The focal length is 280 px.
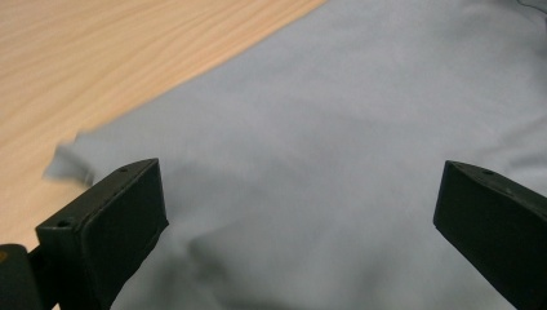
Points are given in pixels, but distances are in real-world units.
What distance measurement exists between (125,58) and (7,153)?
9.3 cm

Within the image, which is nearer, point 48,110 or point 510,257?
point 510,257

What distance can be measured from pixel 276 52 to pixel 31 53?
18.1 cm

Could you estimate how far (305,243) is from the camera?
0.445 feet

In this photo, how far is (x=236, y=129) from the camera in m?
0.170

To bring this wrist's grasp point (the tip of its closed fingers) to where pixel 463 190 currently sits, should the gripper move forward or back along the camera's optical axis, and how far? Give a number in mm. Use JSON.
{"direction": "back", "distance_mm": 36}

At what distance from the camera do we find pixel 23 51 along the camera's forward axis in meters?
0.206

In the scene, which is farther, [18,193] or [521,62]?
[521,62]

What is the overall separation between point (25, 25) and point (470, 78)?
342mm

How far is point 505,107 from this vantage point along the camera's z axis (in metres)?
0.182

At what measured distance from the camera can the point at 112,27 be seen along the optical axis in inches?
8.80

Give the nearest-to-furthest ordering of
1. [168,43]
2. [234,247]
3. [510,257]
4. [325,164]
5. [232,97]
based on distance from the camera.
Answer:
[510,257], [234,247], [325,164], [232,97], [168,43]

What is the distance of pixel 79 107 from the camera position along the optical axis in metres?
0.177

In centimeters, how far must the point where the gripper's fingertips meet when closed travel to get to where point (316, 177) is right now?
4.5

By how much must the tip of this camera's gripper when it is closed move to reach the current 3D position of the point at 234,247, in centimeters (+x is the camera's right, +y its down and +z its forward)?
(-2.8, 3.6, 1.9)

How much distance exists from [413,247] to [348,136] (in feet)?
0.231

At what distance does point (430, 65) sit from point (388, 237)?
0.136m

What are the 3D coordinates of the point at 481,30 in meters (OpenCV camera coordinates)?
(0.167, -0.100, 0.222)

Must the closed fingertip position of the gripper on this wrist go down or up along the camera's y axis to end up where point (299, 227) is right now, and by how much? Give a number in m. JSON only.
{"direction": "down", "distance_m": 0.029}

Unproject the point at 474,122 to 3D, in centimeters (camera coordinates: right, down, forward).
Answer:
(12.9, -2.1, 17.9)

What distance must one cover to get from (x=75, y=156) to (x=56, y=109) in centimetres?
4.4

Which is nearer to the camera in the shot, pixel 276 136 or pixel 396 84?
pixel 276 136

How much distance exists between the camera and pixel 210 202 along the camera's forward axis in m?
0.145

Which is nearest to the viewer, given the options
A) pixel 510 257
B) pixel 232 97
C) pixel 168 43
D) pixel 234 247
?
pixel 510 257

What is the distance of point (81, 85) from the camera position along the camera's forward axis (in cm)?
18.8

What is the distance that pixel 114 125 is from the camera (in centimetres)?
17.0

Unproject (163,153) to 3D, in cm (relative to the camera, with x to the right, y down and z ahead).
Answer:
(-6.3, -0.1, 16.0)
